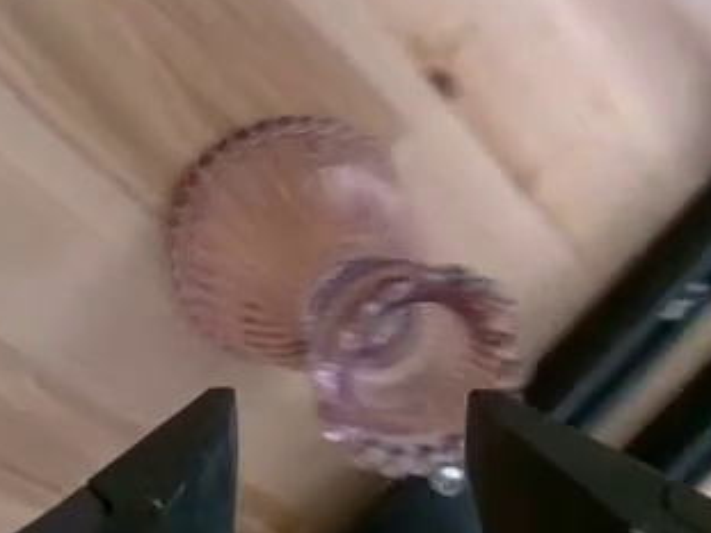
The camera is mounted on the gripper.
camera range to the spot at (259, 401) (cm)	22.8
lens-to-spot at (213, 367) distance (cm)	21.9
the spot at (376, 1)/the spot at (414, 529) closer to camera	spot at (376, 1)
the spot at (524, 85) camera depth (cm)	22.9
